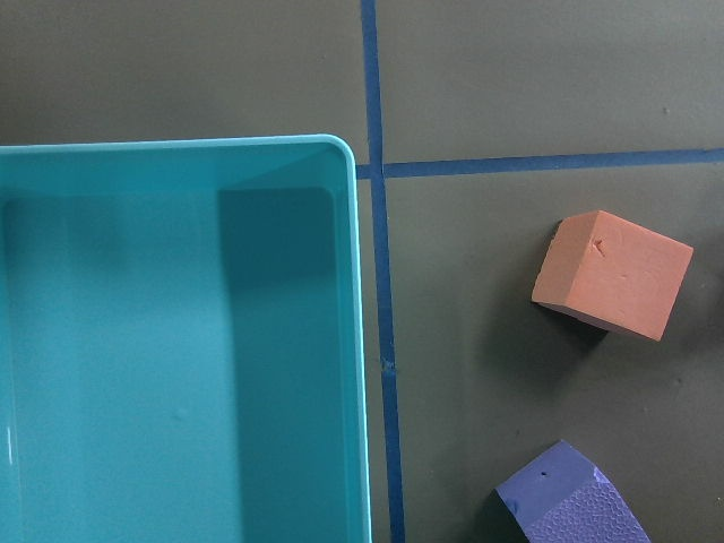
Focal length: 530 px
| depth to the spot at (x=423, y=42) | 364 mm. |
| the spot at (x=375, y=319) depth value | 367 mm. |
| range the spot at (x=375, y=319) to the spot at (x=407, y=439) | 87 mm. |
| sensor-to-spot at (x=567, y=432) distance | 374 mm. |
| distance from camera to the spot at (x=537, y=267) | 371 mm. |
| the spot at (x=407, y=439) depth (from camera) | 369 mm. |
